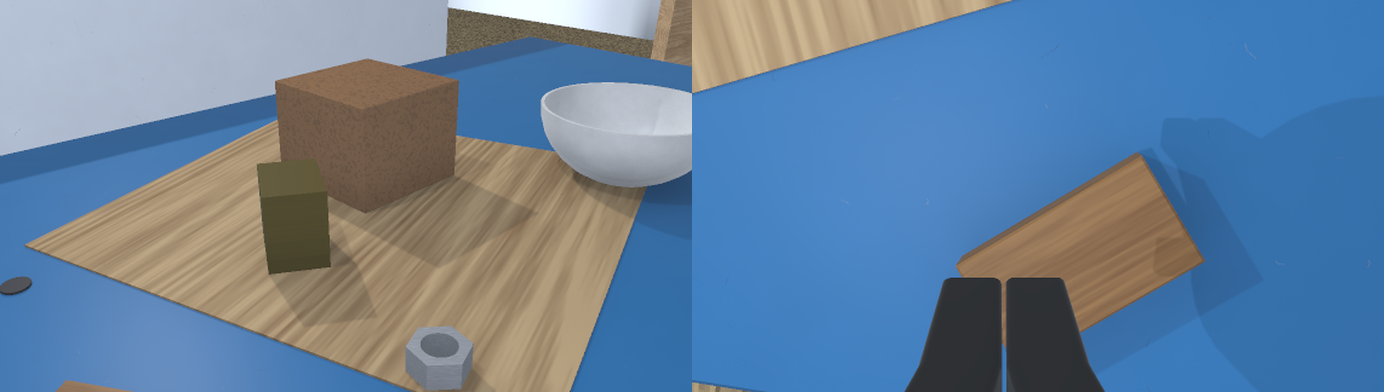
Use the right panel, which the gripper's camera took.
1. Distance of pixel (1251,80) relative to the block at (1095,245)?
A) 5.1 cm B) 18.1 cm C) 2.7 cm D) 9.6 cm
D) 9.6 cm
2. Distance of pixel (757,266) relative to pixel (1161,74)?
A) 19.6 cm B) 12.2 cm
A) 19.6 cm
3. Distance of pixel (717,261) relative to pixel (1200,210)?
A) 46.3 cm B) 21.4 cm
B) 21.4 cm
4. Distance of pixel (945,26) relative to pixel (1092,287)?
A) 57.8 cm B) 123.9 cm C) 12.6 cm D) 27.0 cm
C) 12.6 cm
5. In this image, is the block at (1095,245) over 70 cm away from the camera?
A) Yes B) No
B) No
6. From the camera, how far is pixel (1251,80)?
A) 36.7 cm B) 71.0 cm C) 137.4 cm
A) 36.7 cm
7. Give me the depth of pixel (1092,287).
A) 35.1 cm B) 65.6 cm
A) 35.1 cm
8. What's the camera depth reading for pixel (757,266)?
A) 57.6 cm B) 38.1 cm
B) 38.1 cm
